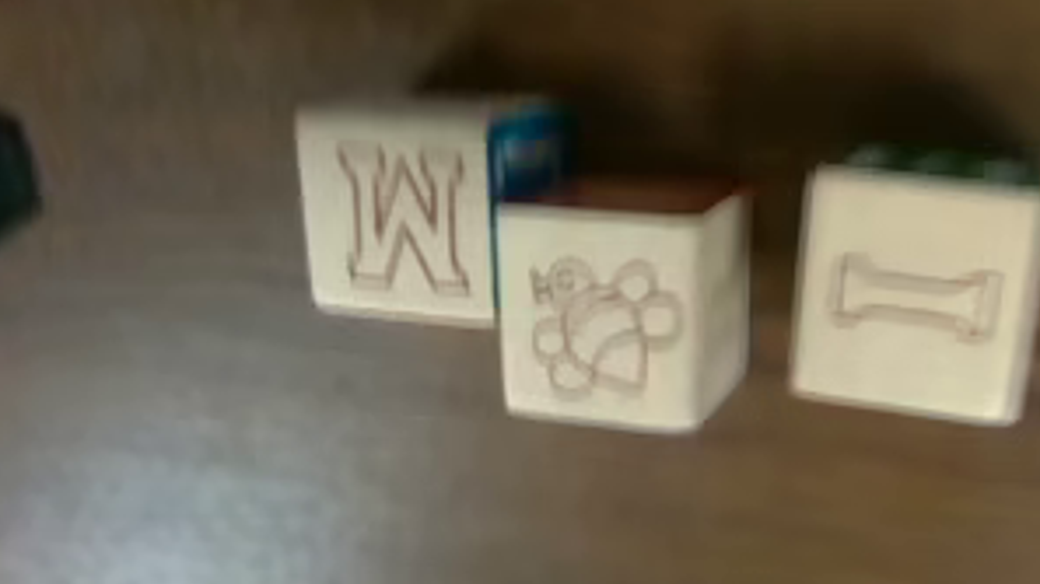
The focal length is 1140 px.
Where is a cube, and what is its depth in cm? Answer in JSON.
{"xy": [621, 250], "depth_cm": 15.4}
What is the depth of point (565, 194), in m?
0.17
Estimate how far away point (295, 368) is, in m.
0.21
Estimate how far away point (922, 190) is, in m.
0.14
